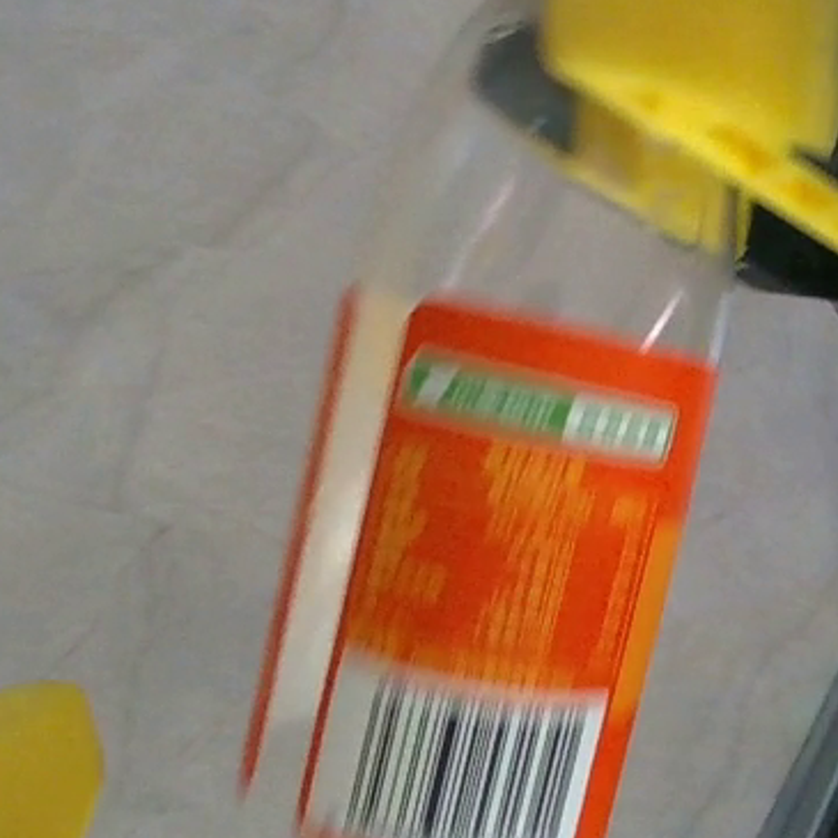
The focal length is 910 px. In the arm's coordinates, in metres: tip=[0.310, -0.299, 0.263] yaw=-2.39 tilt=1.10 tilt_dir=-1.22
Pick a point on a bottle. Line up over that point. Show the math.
Bottle: pixel (508, 593)
Going straight down, the gripper lands at: (396, 761)
Offset right in the image ≈ 0.006 m
Offset up in the image ≈ 0.019 m
Image right, in the arm's axes = (cos(yaw), sin(yaw)) = (cos(-2.39), sin(-2.39)) = (-0.731, -0.683)
Image up, in the arm's axes = (-sin(yaw), cos(yaw)) = (0.683, -0.731)
Move = offset right * image right + offset up * image up = 0.006 * (-0.731, -0.683) + 0.019 * (0.683, -0.731) = (0.009, -0.018) m
Goal = tip + move = (0.310, -0.299) + (0.009, -0.018) = (0.319, -0.317) m
Distance to move = sqrt(0.009^2 + (-0.018)^2) = 0.02012 m
Already lined up (within 0.02 m)? 0.02012 >= 0.02, so no
